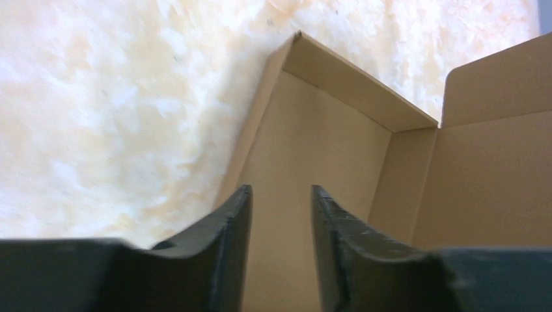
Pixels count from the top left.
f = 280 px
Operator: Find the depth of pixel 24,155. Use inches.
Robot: 7.7 in
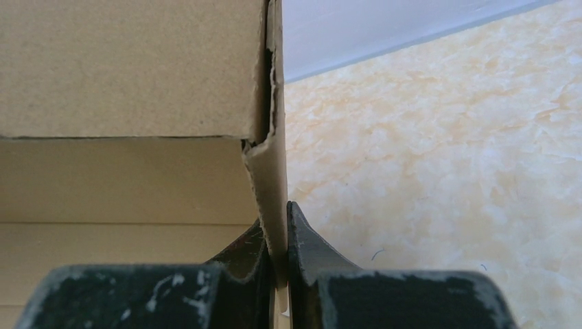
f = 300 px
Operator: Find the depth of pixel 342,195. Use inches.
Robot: 16.4 in
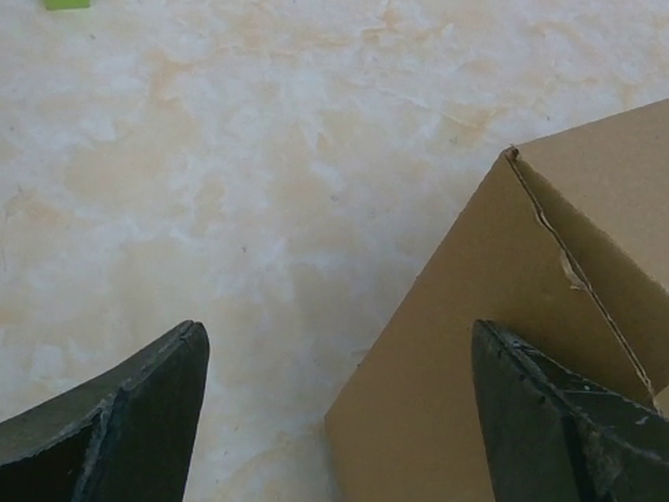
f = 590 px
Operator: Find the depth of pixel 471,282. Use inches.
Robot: 6.2 in
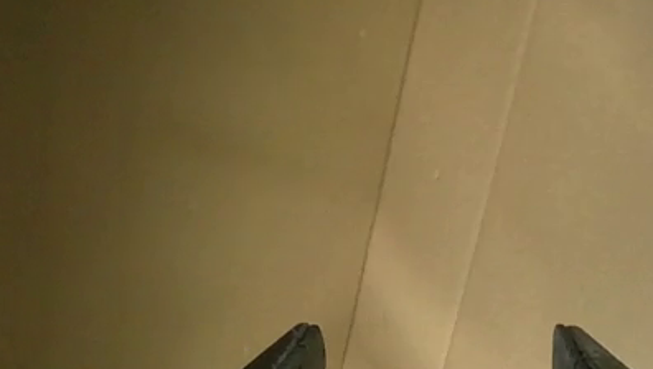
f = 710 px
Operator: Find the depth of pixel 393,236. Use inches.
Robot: 15.0 in
